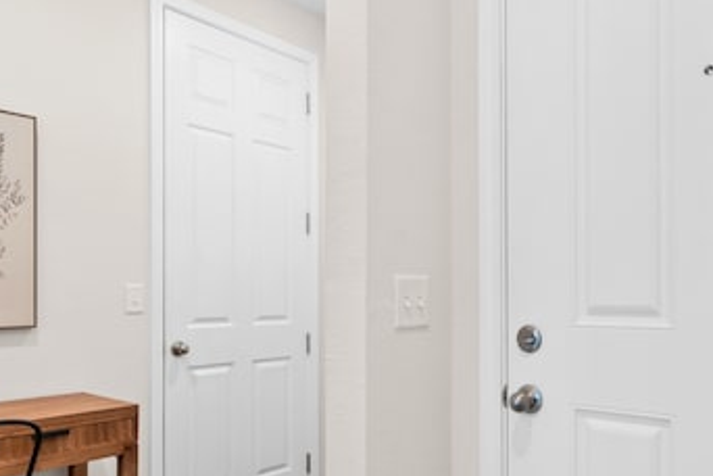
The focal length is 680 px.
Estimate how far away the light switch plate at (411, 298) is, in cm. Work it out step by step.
Edge pixels: (411, 274), (411, 329)
Actual span ≈ 11.8 cm
Span in the image = 329 − 274 = 55 px
Distance from the camera = focal length × actual span / span in the image = 680 × 11.8 / 55 = 145.9 cm
